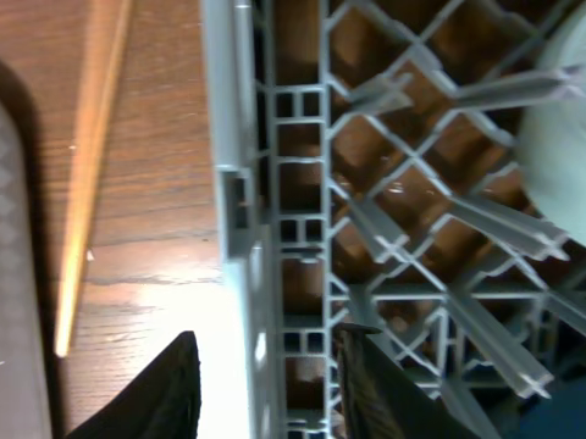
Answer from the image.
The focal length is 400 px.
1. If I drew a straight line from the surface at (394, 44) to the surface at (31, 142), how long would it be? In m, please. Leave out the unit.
0.216
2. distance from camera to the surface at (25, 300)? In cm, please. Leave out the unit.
24.6
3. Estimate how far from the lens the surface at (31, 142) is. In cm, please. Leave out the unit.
22.5
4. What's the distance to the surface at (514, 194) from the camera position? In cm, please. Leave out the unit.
22.4
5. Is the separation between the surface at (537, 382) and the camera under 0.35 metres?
yep
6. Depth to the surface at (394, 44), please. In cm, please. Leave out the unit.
21.2
